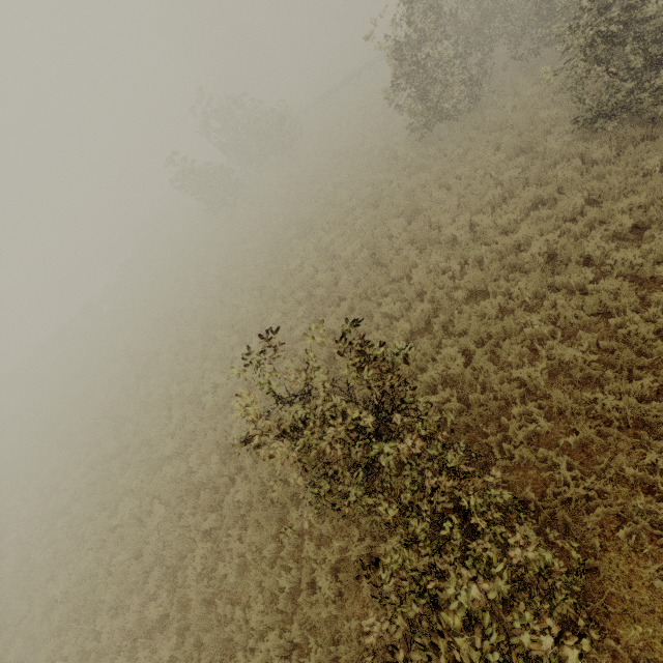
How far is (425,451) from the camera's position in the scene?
4836 mm

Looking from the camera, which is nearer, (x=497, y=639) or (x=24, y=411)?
(x=497, y=639)

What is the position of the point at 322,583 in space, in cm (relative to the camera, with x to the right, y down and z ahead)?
(-17, 496, 652)

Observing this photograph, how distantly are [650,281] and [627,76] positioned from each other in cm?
531

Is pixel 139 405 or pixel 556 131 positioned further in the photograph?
pixel 139 405

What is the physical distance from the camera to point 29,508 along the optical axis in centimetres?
1520

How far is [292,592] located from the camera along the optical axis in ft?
23.1

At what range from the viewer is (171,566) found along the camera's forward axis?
29.6 feet

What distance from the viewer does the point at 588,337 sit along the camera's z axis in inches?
259

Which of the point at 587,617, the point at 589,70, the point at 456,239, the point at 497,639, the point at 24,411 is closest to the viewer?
the point at 497,639

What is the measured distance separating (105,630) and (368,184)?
18792mm

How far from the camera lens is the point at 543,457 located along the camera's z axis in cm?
596

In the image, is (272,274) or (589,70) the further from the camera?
(272,274)

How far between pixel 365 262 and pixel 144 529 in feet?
37.0

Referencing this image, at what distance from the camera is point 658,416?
18.0ft

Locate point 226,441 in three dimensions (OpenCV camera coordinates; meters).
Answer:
(-3.35, 3.52, 10.56)

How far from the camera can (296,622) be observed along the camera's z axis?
6.42m

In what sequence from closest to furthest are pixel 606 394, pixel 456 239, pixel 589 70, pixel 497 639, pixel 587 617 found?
pixel 497 639, pixel 587 617, pixel 606 394, pixel 589 70, pixel 456 239

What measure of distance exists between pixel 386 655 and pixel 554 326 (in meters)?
7.05

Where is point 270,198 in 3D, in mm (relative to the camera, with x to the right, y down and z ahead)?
(-4330, -9512, 23688)

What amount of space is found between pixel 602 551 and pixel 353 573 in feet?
13.5
